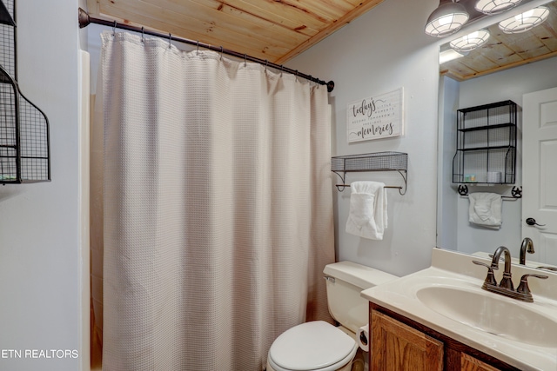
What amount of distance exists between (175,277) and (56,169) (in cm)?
73

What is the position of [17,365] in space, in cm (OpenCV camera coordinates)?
(-85, 59, 83)

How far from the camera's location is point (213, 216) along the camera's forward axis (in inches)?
53.2

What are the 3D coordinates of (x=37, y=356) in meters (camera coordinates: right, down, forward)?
(-0.82, 0.58, 0.85)

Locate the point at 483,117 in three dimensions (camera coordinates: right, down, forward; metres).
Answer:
(0.95, -0.31, 1.17)

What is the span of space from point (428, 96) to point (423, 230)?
0.70 meters

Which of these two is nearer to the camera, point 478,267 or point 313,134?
point 478,267

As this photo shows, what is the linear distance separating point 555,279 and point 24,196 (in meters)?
1.91

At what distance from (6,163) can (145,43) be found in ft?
2.61

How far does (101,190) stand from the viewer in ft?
4.21

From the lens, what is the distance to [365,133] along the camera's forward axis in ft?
5.28

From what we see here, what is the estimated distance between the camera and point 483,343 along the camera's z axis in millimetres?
693

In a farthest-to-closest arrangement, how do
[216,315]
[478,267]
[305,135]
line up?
[305,135] → [216,315] → [478,267]

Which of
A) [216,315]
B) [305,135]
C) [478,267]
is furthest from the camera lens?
[305,135]

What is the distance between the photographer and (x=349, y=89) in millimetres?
1738

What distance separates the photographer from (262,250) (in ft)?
4.97

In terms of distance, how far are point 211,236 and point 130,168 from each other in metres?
0.51

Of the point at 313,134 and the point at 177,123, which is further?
the point at 313,134

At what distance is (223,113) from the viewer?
4.65ft

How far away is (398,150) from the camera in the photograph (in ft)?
4.75

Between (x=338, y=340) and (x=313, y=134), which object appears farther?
(x=313, y=134)

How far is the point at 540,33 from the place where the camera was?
39.5 inches

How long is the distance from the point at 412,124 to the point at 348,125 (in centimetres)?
43
